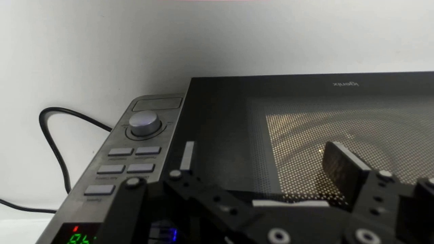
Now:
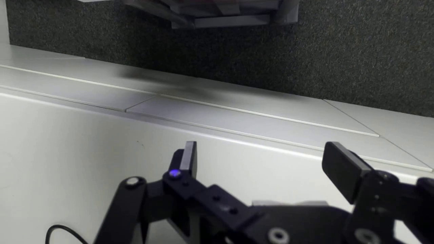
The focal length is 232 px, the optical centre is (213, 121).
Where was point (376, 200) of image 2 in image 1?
on the gripper
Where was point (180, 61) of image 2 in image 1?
out of view
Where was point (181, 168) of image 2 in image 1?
on the gripper
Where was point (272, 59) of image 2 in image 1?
out of view
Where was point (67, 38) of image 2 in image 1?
out of view
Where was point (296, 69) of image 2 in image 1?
out of view
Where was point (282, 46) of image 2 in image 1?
out of view
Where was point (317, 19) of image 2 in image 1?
out of view
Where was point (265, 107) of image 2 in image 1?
out of view
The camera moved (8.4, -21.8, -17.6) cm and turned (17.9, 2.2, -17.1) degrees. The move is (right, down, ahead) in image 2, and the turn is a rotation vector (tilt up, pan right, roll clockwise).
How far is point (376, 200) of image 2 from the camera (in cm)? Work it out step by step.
In image 1: it moves with the camera, so can't triangulate
Estimated depth ≈ 9.1 cm
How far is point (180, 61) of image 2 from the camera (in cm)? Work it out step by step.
In image 1: out of view, so can't triangulate
Estimated depth ≈ 128.6 cm
